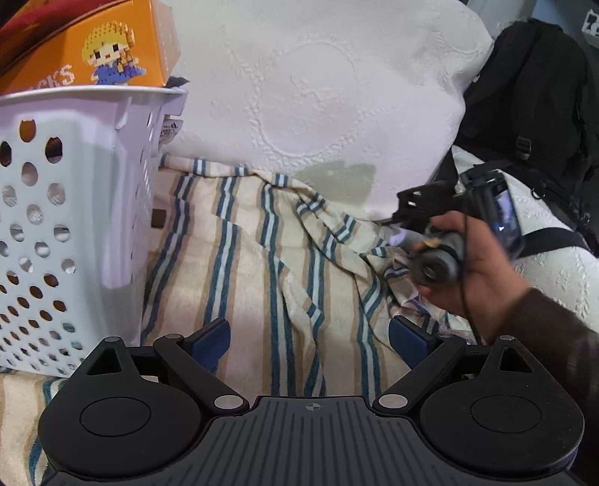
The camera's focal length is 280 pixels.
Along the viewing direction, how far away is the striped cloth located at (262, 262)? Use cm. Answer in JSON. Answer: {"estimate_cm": 30.5}
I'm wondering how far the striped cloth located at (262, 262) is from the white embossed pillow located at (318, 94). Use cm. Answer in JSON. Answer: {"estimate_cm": 24.0}
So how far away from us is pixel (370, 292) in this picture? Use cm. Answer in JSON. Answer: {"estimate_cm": 30.2}
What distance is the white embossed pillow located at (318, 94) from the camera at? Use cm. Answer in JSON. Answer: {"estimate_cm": 33.9}
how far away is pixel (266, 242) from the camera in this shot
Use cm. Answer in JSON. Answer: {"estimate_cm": 32.6}
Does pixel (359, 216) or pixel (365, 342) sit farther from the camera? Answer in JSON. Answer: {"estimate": "pixel (359, 216)"}
